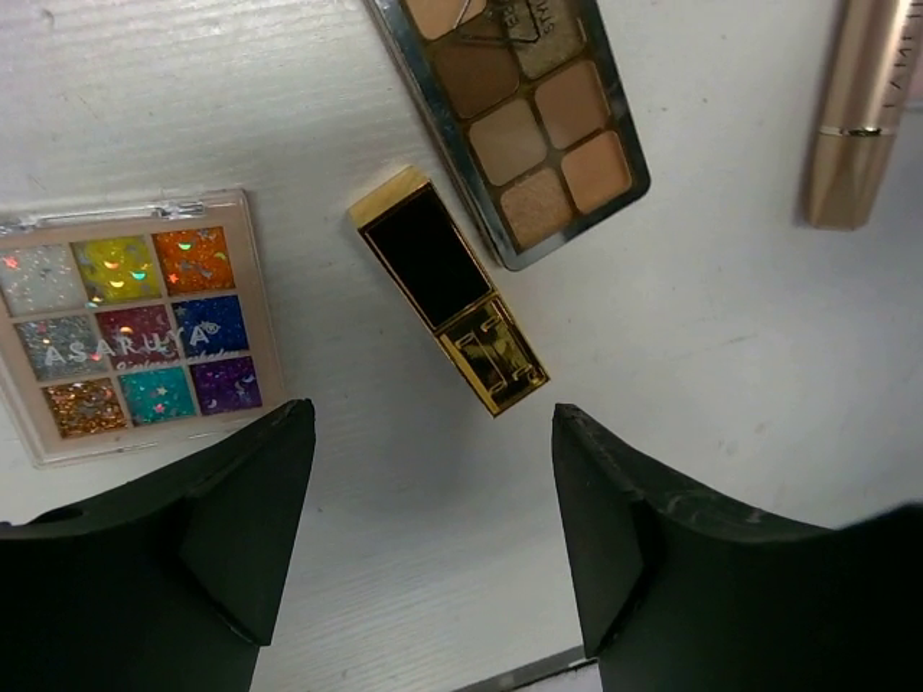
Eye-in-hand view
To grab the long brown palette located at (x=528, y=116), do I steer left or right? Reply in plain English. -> For alignment with the long brown palette located at (x=528, y=116), the direction of travel is right.
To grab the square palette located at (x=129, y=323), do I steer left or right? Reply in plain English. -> For alignment with the square palette located at (x=129, y=323), the direction of travel is left.
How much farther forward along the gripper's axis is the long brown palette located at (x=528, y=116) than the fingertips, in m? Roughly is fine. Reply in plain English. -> The along-axis distance from the fingertips to the long brown palette located at (x=528, y=116) works out to 0.07 m.
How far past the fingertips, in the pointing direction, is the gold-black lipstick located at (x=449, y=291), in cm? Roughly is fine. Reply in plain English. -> The approach-axis offset between the TCP and the gold-black lipstick located at (x=449, y=291) is 3 cm.
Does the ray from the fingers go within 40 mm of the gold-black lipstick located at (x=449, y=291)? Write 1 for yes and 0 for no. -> 1
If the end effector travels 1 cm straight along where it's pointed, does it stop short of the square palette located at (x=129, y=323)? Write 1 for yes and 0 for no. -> 1
